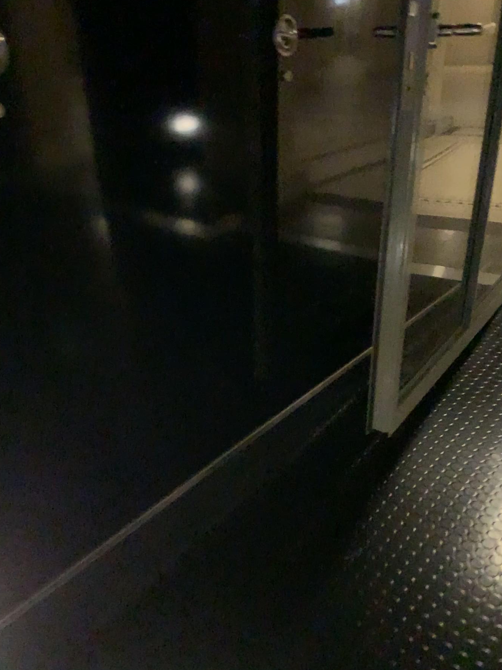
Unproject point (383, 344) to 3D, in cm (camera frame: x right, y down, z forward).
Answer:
(36, 3, 162)

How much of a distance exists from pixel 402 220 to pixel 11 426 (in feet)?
3.41

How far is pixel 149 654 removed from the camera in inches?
50.6

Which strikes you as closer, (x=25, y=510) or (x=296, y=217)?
(x=25, y=510)

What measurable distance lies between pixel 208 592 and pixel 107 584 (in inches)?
9.4

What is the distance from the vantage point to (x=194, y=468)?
1.48 metres

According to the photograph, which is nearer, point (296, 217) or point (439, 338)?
point (296, 217)

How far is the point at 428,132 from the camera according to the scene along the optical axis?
5.01 ft

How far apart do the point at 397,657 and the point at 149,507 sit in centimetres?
62

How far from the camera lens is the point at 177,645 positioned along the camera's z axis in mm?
1295

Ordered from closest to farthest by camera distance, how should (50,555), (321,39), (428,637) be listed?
(50,555)
(428,637)
(321,39)

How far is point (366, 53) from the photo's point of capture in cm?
150

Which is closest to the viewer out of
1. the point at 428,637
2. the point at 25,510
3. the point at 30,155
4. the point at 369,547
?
the point at 30,155

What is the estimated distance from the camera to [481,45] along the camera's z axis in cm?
176

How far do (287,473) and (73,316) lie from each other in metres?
0.92

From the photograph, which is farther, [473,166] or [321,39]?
[473,166]

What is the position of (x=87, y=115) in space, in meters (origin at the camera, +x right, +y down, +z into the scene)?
(-0.27, -0.36, 0.97)

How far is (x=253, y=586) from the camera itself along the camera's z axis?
141cm

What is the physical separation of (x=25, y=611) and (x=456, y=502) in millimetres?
1091

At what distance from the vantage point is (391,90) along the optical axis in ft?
5.36

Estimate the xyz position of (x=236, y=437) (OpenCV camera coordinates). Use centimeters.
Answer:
(-4, 27, 159)

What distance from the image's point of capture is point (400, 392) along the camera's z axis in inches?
72.7

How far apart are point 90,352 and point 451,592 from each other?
0.97 metres
